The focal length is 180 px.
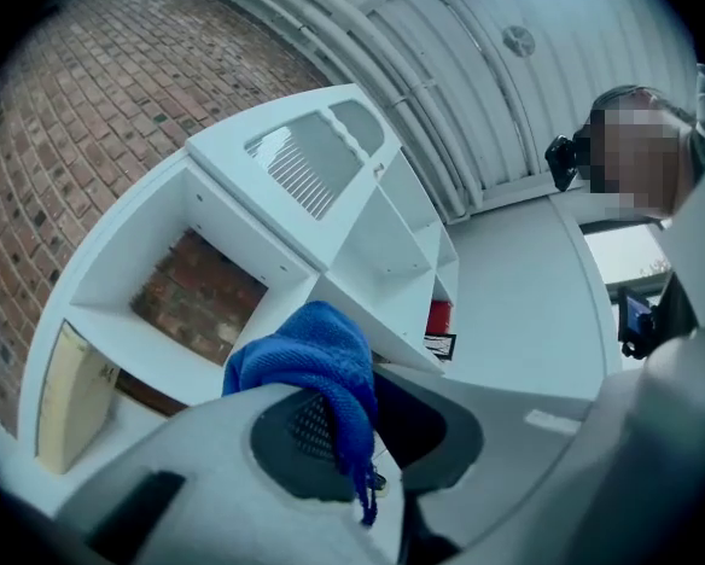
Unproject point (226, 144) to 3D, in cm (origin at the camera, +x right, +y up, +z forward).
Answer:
(-18.9, 20.6, 20.0)

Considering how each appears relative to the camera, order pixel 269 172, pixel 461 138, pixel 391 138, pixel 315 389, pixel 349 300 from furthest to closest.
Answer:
pixel 461 138
pixel 391 138
pixel 349 300
pixel 269 172
pixel 315 389

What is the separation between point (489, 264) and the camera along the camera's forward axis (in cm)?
114.3

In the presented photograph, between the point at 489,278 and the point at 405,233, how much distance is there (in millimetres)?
928

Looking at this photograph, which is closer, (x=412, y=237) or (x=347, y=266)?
(x=412, y=237)

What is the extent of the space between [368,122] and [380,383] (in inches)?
27.48

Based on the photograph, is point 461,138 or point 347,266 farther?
point 461,138

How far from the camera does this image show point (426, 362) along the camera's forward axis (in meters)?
0.619

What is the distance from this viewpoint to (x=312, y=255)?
11.58 inches

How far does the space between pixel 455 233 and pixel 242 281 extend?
1.710m

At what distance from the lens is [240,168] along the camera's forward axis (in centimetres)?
21.8

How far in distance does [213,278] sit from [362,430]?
536 millimetres

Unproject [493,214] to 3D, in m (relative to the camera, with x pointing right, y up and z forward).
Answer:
(1.269, 0.612, 1.351)

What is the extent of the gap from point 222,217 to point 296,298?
0.604 ft

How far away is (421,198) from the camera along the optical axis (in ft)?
2.508

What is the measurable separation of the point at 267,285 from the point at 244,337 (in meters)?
0.144

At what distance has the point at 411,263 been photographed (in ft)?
2.291

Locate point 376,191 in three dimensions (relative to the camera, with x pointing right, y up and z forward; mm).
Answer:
(69, 266, 496)

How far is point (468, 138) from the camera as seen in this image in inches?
43.98

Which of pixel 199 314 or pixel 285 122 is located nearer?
pixel 285 122

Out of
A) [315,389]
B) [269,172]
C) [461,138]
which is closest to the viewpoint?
[315,389]

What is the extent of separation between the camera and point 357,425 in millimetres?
79

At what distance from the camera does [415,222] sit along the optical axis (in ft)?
2.878
